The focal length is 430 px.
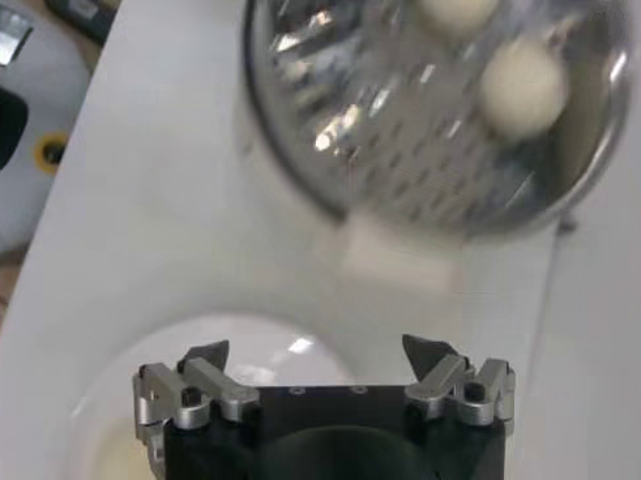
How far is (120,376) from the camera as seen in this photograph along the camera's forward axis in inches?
15.84

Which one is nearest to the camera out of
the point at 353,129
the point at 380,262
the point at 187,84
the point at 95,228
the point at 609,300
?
the point at 380,262

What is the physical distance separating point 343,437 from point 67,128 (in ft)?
3.166

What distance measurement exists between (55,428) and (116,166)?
26.3 cm

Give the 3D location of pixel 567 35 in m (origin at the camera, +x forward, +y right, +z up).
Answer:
(0.384, 0.213, 0.177)

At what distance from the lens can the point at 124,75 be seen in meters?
0.442

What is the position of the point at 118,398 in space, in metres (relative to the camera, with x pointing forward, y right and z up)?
(0.403, -0.197, -0.154)

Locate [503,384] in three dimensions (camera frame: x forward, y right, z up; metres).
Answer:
(0.169, 0.071, -0.056)

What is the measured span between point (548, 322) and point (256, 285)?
380 mm

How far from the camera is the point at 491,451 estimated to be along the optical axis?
0.140 metres

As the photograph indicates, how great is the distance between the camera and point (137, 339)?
16.62 inches

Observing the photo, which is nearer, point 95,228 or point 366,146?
point 366,146

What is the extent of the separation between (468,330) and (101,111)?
1.589 ft

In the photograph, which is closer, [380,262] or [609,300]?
[380,262]

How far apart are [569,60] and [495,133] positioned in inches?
3.44

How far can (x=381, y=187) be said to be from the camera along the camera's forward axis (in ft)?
1.157

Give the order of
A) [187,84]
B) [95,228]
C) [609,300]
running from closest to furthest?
[95,228], [187,84], [609,300]

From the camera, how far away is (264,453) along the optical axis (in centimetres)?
13.1

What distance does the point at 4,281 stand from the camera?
0.985 meters

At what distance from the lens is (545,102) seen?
1.193 feet

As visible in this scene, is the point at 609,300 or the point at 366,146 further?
the point at 609,300

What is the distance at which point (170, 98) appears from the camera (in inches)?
17.85

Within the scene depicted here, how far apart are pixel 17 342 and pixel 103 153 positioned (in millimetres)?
201
